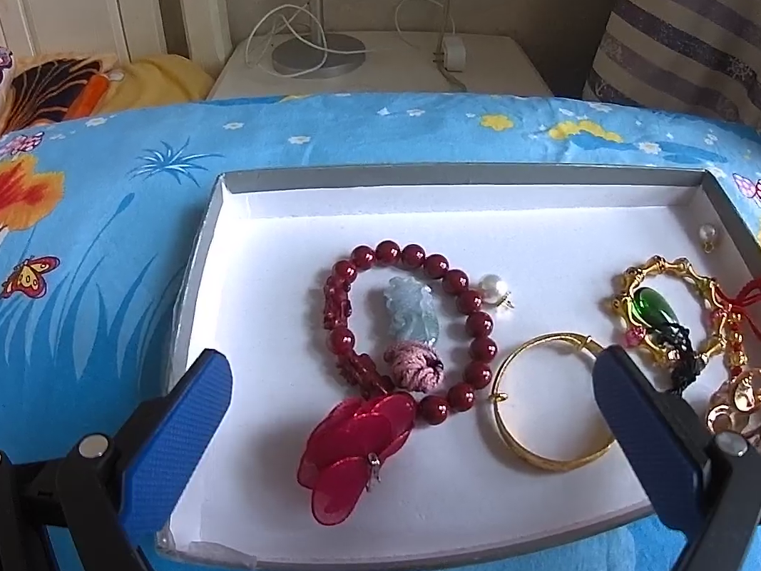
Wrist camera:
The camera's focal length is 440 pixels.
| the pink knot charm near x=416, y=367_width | 0.019 m |
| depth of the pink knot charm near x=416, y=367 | 0.157 m |
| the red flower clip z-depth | 0.120 m |
